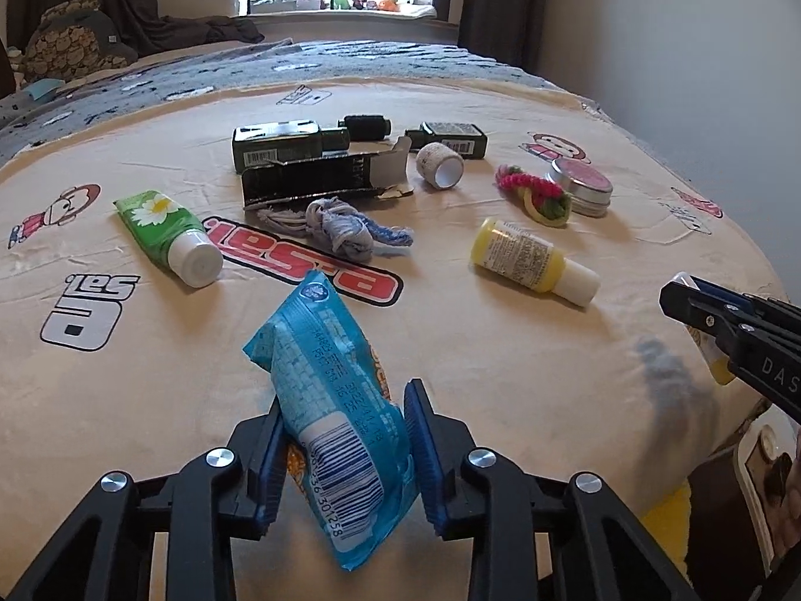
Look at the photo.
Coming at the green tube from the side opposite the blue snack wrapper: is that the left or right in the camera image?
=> Left.
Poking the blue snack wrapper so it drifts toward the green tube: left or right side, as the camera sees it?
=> Right.
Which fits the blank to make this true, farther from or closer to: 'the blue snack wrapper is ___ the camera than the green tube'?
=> Closer to.
